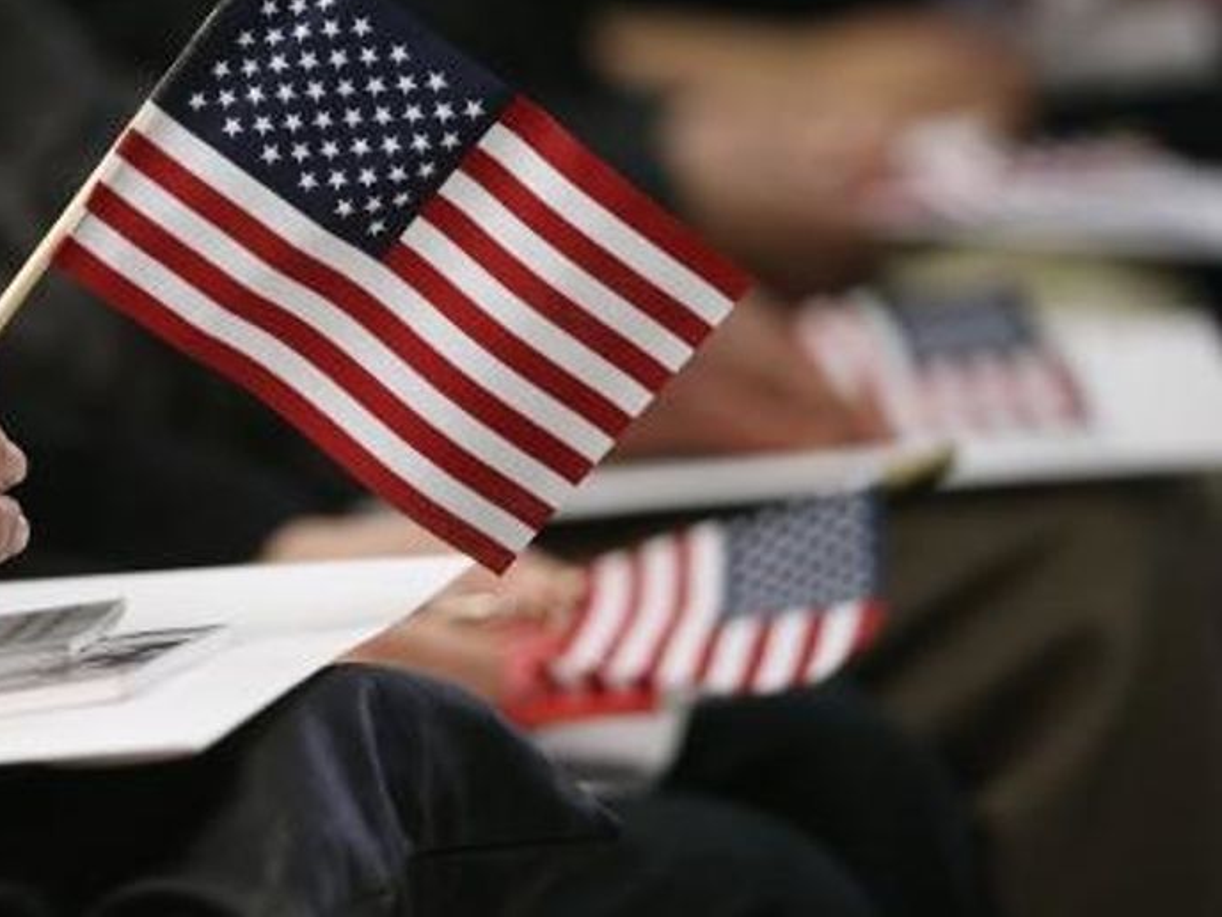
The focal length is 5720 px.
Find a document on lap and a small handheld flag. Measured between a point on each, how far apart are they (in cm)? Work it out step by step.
Document on lap: pixel (61, 683), depth ≈ 144.2 cm
Small handheld flag: pixel (395, 251), depth ≈ 153.2 cm
Difference across the image ≈ 13.9 cm
Depth difference = 153.2 - 144.2 = 9.0 cm
Distance = √(difference across the image² + depth difference²) = √(13.9² + 9.0²) = 16.6 cm
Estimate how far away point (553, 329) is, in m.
1.55
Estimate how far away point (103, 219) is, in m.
1.51
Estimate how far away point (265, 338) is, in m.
1.54
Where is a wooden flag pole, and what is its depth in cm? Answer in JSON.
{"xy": [68, 219], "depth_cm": 151.2}
